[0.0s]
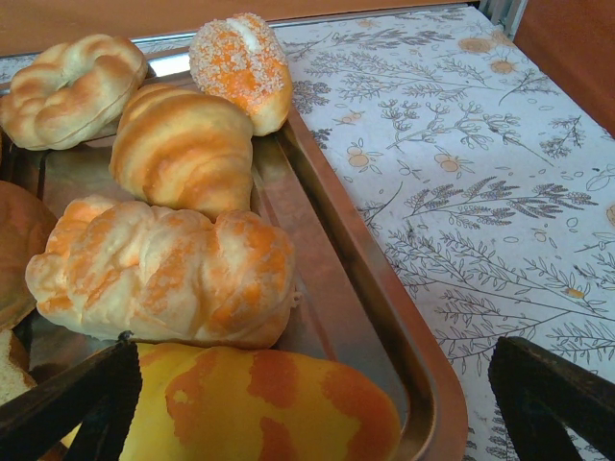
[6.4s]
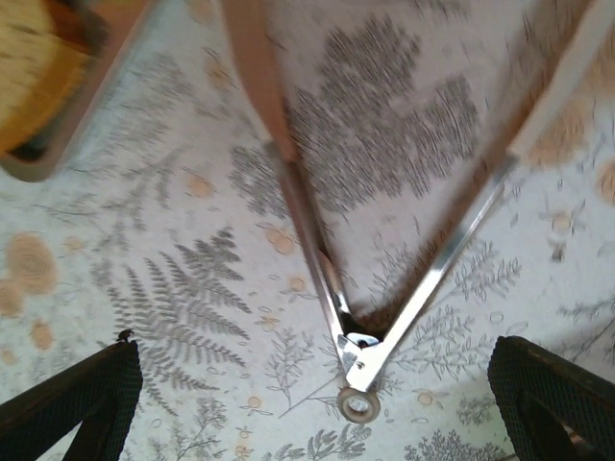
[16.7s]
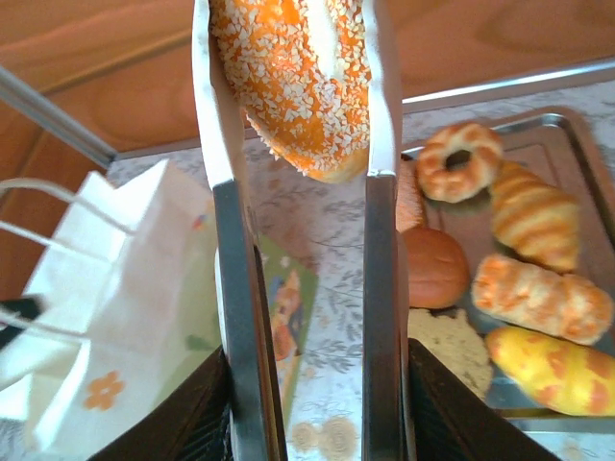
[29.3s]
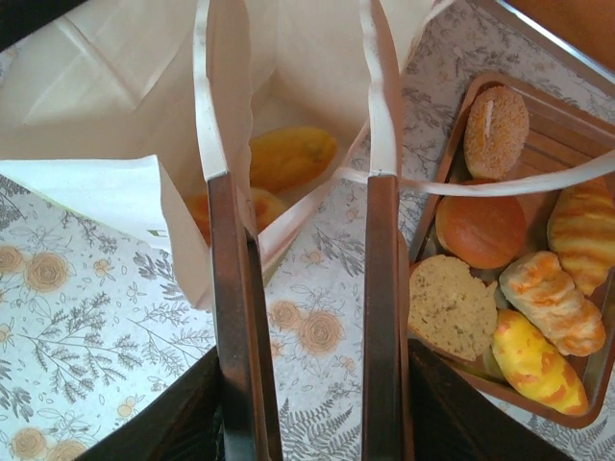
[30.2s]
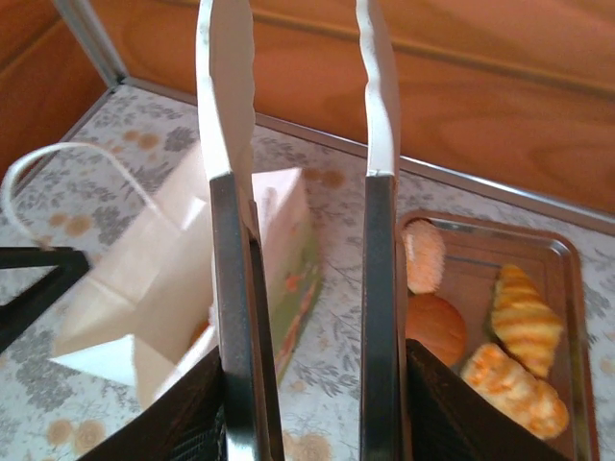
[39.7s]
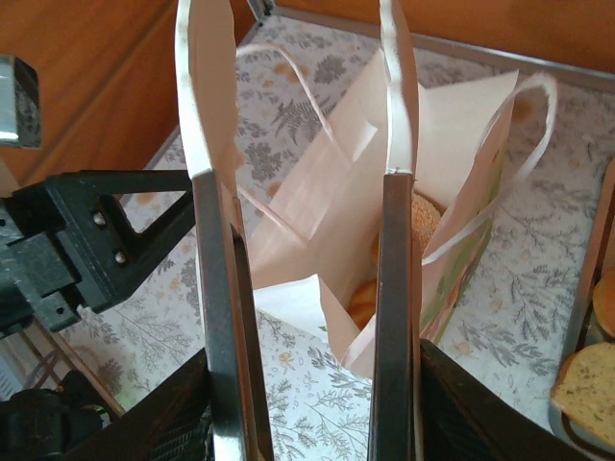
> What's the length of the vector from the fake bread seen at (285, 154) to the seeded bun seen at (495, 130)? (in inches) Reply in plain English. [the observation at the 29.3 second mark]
That's roughly 8.7 inches.
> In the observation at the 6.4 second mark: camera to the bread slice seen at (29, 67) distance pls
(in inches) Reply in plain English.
7.9 inches.
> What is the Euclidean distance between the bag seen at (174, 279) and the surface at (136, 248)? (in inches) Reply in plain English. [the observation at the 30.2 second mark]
I'd say 2.3 inches.
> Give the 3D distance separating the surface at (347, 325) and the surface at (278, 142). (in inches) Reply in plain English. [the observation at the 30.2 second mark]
About 13.8 inches apart.
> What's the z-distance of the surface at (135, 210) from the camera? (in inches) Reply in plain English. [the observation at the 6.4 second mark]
That's 9.2 inches.
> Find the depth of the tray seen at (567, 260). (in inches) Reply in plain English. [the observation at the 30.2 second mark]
Maybe 20.8 inches.
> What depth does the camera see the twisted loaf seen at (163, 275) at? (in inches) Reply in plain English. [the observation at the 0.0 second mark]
Roughly 5.5 inches.
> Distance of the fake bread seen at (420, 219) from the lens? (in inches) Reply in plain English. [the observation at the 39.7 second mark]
Maybe 15.1 inches.
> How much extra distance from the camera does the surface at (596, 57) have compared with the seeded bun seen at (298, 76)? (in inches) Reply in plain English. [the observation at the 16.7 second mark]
Roughly 14.3 inches.
